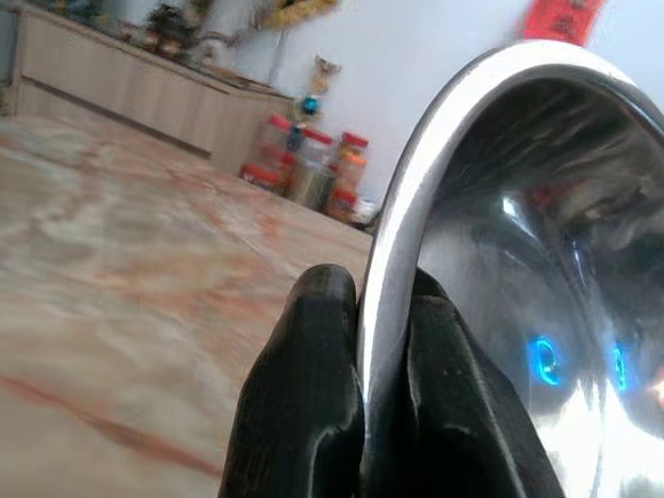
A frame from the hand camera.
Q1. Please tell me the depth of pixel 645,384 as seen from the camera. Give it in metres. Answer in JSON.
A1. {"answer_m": 0.16}

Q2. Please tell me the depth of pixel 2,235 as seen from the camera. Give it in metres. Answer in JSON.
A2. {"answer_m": 0.45}

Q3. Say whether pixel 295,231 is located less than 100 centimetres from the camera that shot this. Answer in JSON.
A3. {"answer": true}

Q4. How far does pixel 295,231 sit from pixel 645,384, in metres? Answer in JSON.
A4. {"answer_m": 0.70}

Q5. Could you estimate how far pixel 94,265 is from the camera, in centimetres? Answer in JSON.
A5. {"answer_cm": 47}

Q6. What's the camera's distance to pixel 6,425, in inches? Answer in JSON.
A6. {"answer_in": 11}

